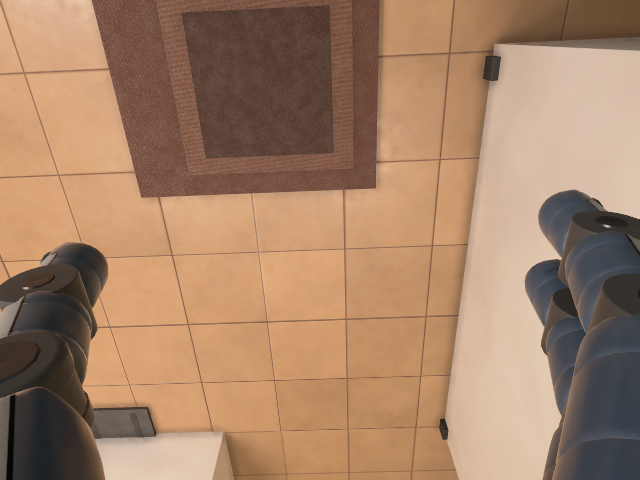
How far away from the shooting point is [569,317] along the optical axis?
0.103 m

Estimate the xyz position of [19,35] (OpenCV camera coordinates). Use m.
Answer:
(-0.822, -0.559, 1.123)

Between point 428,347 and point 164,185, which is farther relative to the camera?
point 428,347

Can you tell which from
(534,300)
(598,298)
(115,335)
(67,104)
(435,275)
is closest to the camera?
(598,298)

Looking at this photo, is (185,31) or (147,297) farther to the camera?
(147,297)

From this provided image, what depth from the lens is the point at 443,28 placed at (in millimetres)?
1113

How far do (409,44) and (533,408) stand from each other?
3.247 ft

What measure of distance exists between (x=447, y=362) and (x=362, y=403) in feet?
1.316

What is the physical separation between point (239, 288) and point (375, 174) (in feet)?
2.084

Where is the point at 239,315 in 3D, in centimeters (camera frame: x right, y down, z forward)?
(-30.2, 28.3, 154.1)

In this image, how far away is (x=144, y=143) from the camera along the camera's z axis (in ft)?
4.054

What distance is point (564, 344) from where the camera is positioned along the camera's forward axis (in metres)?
0.097

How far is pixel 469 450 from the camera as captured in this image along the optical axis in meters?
1.469

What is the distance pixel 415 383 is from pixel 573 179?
115.0 cm

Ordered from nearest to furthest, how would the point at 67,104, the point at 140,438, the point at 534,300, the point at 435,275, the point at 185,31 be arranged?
the point at 534,300
the point at 185,31
the point at 67,104
the point at 435,275
the point at 140,438

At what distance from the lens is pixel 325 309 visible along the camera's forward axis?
152.8 centimetres

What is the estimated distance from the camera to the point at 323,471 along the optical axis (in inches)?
76.55

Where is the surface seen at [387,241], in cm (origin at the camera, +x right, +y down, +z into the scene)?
(23.0, 0.5, 140.1)

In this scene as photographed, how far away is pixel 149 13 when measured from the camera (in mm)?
1083

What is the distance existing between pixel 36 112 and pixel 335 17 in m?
0.913

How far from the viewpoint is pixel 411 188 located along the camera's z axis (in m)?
1.316

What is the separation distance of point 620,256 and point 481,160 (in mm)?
1274
